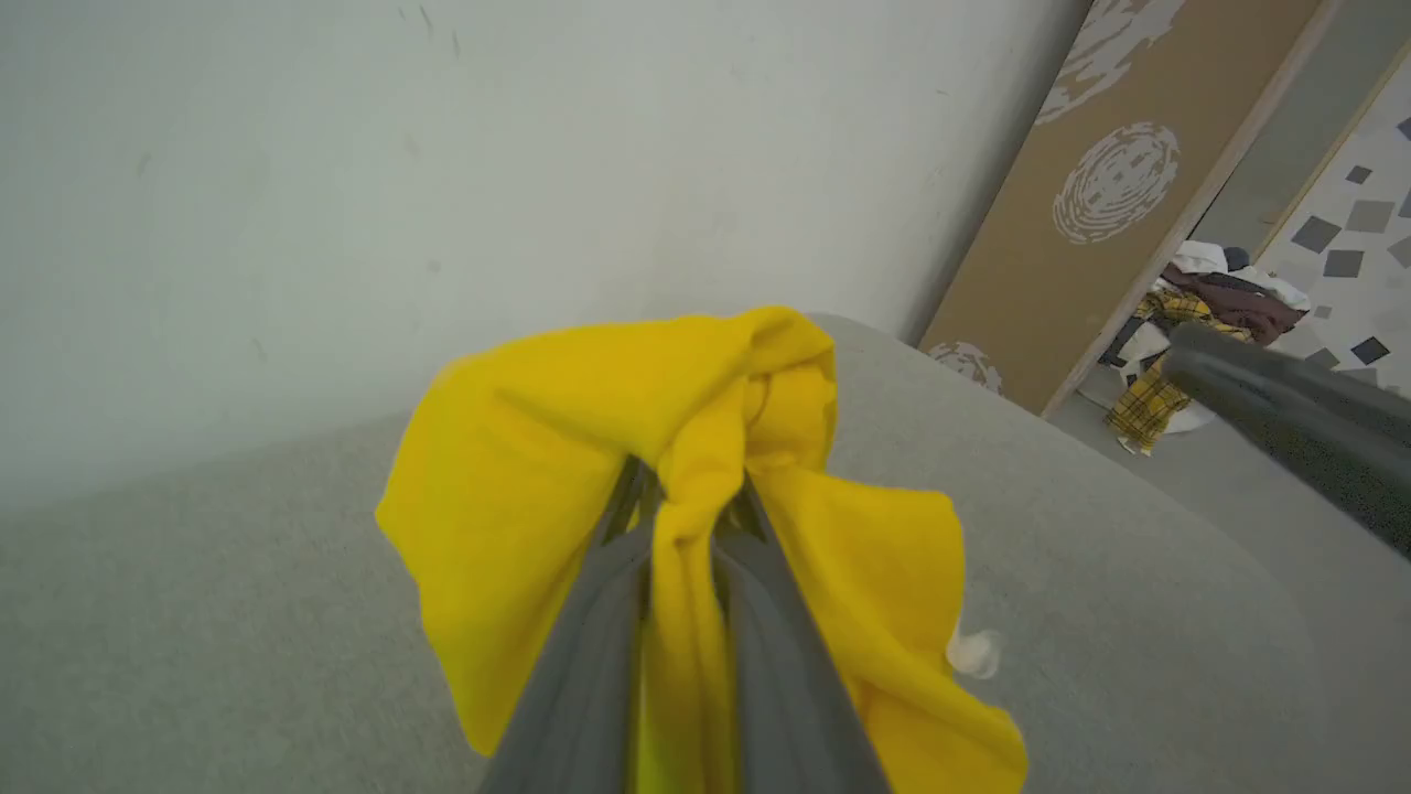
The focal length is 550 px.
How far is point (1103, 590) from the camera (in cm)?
32.8
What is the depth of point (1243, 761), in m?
0.25
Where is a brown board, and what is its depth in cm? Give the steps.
Location: (1113, 188)
Edges: (1037, 117), (1197, 220)
Apparent size = sqrt((1197 - 1037)^2 + (220 - 117)^2) = 190 px
Real size: about 25.8 cm
Depth = focal length * real size / apparent size = 550 * 25.8 / 190 = 74.7 cm
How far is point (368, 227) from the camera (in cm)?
37.1
